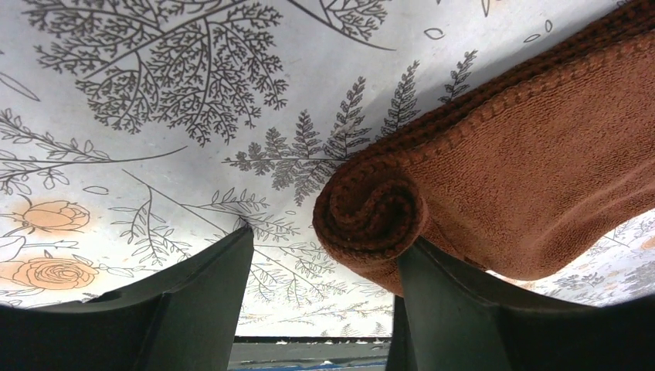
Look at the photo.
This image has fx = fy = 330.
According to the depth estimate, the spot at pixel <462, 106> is 120 millimeters from the camera.
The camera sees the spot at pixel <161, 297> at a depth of 71 millimeters.
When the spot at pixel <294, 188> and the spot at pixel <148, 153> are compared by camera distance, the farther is the spot at pixel <294, 188>.
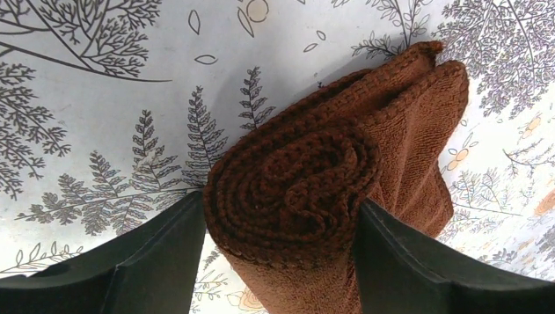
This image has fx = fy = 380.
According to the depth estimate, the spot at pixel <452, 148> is 211 millimeters from the camera.
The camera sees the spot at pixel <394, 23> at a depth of 138 millimeters.
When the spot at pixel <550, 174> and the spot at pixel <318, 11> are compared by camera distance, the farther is the spot at pixel <550, 174>.
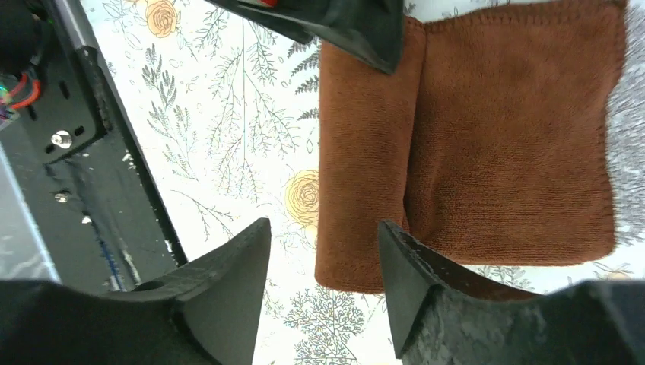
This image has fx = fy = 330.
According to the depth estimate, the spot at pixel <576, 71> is 177 millimeters from the camera.
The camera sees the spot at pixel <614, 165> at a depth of 186 millimeters.
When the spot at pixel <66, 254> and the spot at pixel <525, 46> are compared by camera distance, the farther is the spot at pixel <66, 254>.
